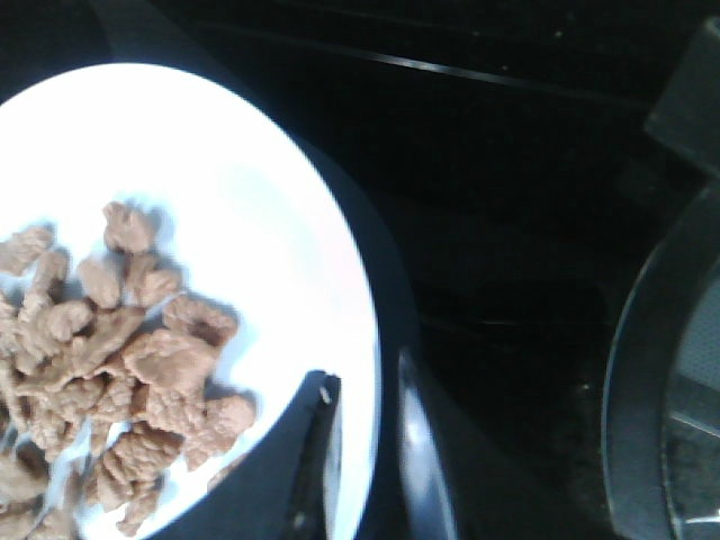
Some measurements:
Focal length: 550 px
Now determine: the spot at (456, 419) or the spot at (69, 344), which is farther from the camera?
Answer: the spot at (69, 344)
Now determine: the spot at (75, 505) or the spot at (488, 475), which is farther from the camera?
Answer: the spot at (75, 505)
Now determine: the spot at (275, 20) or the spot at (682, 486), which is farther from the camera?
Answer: the spot at (275, 20)
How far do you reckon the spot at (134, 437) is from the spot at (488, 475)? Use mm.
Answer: 134 mm
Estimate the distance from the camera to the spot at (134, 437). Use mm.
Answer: 172 mm
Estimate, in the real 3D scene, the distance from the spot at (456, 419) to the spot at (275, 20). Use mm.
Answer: 145 mm
